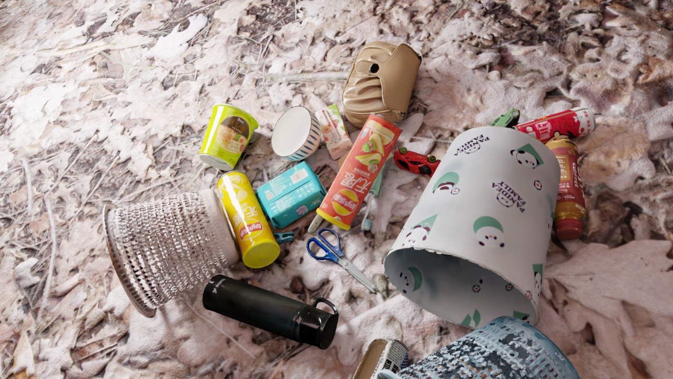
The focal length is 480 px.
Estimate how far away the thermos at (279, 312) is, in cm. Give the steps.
Edges: (204, 288), (336, 327)
Real size across the view ≈ 24.4 cm
Size in pixels = sqrt((336 - 204)^2 + (327 - 288)^2) = 138 px
Depth = focal length * real size / size in pixels = 480 * 24.4 / 138 = 84.9 cm
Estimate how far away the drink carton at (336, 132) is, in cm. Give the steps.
Edges: (323, 108), (342, 156)
Real size across the view ≈ 11.2 cm
Size in pixels = sqrt((342 - 323)^2 + (156 - 108)^2) = 52 px
Depth = focal length * real size / size in pixels = 480 * 11.2 / 52 = 103.4 cm
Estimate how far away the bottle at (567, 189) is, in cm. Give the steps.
Edges: (561, 135), (571, 240)
Real size across the view ≈ 17.8 cm
Size in pixels = sqrt((571 - 561)^2 + (240 - 135)^2) = 105 px
Depth = focal length * real size / size in pixels = 480 * 17.8 / 105 = 81.4 cm
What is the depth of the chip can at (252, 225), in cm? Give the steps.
Edges: (224, 174), (266, 265)
Real size across the view ≈ 20.1 cm
Size in pixels = sqrt((266 - 224)^2 + (265 - 174)^2) = 100 px
Depth = focal length * real size / size in pixels = 480 * 20.1 / 100 = 96.5 cm
